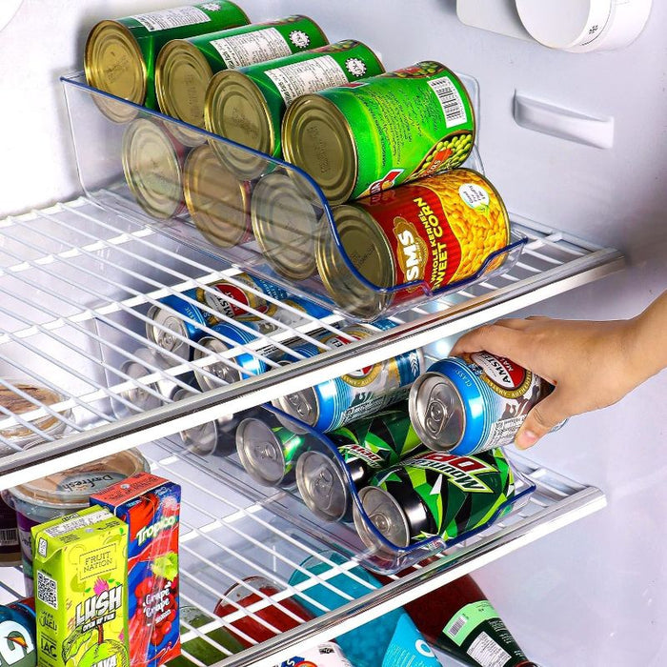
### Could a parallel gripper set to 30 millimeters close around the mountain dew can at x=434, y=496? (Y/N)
N.

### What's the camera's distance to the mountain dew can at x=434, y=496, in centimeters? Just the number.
113.7

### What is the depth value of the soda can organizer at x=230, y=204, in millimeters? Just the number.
1157

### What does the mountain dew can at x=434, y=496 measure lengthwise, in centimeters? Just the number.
11.1

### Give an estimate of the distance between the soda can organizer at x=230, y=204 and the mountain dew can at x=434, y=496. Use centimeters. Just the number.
24.4

